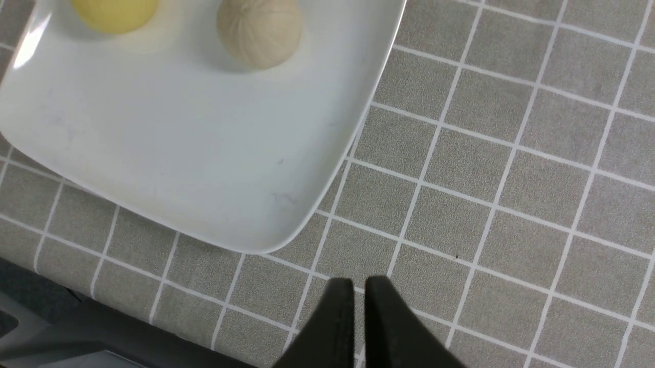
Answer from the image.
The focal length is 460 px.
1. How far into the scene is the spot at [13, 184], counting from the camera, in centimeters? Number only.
35.2
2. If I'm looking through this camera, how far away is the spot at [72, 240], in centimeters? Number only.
34.4
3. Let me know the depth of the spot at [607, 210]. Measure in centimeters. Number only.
29.2
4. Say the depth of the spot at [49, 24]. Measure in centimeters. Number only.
33.4
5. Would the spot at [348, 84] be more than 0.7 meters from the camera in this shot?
Nope
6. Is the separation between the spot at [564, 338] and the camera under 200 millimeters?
Nope
